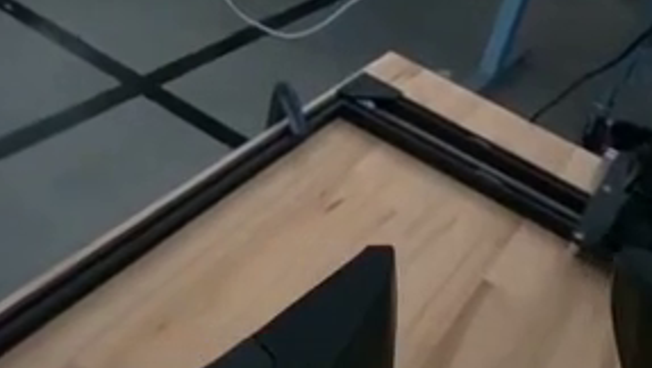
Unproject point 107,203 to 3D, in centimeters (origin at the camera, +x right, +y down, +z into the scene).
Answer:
(-55.2, 4.8, 202.4)

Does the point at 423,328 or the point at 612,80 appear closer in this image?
the point at 423,328

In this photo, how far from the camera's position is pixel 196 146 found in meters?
2.27

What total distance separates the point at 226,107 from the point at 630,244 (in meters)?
1.87

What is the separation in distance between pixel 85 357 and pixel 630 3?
389.6 centimetres

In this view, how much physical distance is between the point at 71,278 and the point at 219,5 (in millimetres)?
2514

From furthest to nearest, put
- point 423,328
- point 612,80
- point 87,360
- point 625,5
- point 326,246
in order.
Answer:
point 625,5
point 612,80
point 326,246
point 423,328
point 87,360

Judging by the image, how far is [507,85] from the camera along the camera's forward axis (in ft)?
9.49

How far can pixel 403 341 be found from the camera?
64.2cm

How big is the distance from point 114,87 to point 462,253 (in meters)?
1.91

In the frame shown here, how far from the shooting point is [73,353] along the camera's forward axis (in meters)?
0.59

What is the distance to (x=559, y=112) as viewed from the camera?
2818mm

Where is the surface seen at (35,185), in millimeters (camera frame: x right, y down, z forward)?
(-732, 1, 2030)

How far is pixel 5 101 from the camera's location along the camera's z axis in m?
2.29

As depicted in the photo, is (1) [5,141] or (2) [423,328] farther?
(1) [5,141]

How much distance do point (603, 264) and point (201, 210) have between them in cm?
42.0

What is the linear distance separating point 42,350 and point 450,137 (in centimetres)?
50.1

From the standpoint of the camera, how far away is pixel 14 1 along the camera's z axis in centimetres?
272.5

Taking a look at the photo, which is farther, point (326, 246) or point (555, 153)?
point (555, 153)

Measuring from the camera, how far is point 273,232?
0.72 meters

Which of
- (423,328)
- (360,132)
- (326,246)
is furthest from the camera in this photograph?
(360,132)

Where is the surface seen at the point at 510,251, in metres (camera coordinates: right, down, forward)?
(0.195, 0.071, 0.759)

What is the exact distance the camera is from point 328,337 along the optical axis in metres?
0.08
